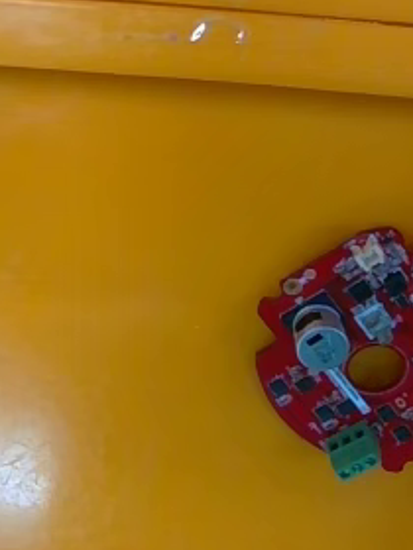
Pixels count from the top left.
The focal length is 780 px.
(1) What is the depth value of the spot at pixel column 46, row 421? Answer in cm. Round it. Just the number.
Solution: 27
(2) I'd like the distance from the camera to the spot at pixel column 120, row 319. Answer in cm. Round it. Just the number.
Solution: 26
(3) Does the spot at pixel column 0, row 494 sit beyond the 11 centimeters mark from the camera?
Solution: yes
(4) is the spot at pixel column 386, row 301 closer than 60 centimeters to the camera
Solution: yes
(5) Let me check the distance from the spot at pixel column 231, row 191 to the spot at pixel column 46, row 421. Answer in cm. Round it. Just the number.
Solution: 10
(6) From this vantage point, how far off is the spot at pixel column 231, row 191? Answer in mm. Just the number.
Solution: 244
